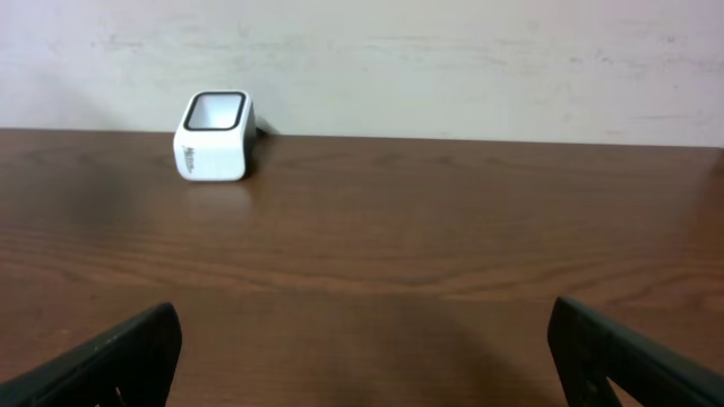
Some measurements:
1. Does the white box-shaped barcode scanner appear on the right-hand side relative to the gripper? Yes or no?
No.
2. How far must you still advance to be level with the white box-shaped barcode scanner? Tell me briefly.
The axial distance from the jaws to the white box-shaped barcode scanner is 36.8 cm.
